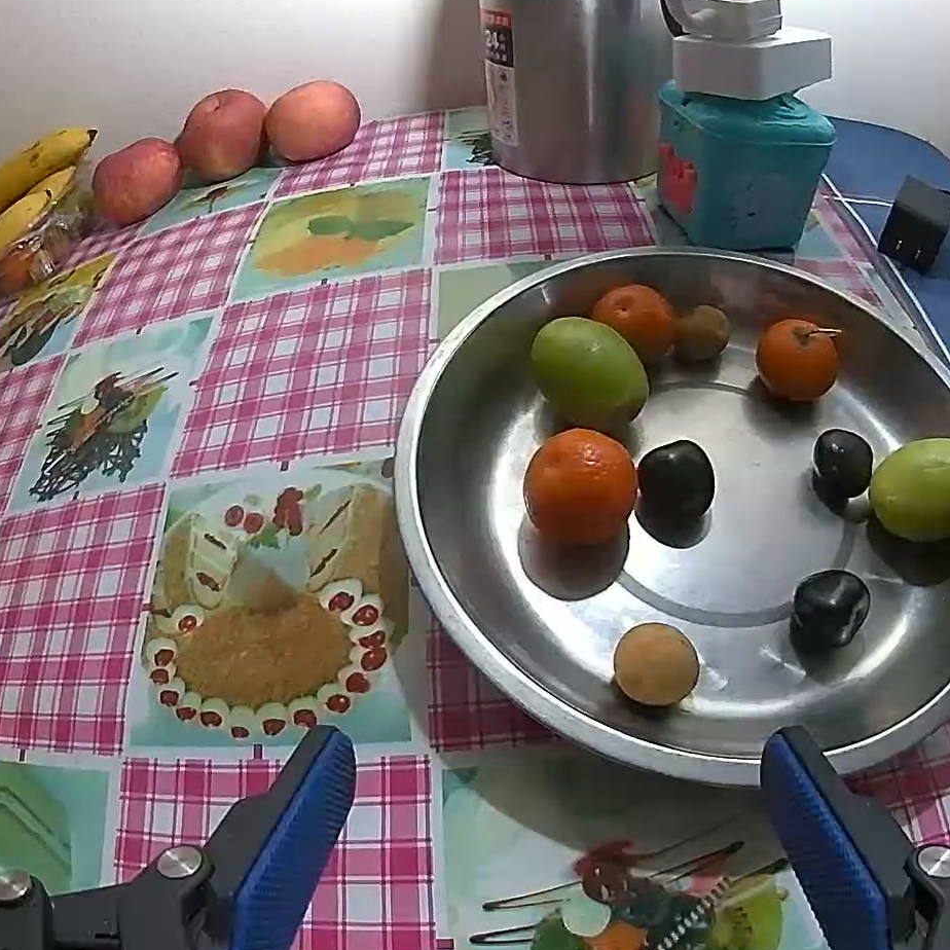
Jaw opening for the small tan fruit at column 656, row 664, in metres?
0.027 metres
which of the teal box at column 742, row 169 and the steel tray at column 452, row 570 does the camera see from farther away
the teal box
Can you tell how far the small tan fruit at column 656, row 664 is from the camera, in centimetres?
18.5 centimetres
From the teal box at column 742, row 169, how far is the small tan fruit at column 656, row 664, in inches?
9.8 inches
